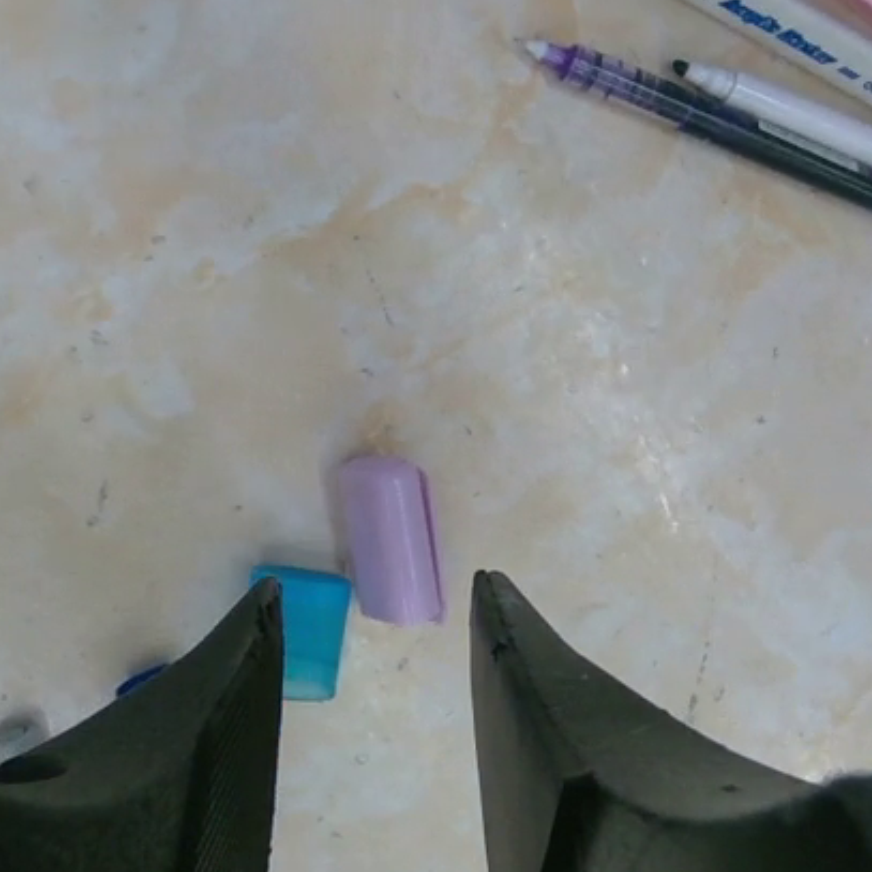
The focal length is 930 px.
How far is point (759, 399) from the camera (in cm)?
25.2
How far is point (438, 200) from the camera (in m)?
0.233
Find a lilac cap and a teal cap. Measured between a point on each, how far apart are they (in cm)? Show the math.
Lilac cap: at (388, 536), depth ≈ 22.3 cm
Teal cap: at (305, 626), depth ≈ 23.1 cm
Offset across the image ≈ 3.1 cm
Depth offset = 23.1 − 22.3 = 0.8 cm
Total distance = √(offset across the image² + depth offset²) = √(3.1² + 0.8²) = 3.2 cm
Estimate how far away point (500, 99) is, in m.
0.232
